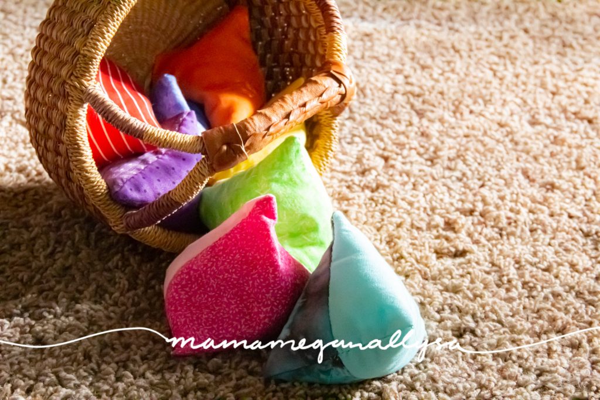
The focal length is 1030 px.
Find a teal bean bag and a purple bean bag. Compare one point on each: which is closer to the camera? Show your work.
Teal bean bag: pixel (348, 317), depth: about 65.7 cm
Purple bean bag: pixel (157, 176), depth: about 73.5 cm
Compare the depths: 65.7 < 73.5
Closer: teal bean bag
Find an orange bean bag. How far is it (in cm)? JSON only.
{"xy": [219, 71], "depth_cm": 83.4}
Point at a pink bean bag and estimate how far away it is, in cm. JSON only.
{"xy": [234, 281], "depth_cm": 68.2}
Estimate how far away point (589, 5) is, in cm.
113.1
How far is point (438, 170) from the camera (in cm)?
87.7
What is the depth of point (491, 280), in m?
0.777
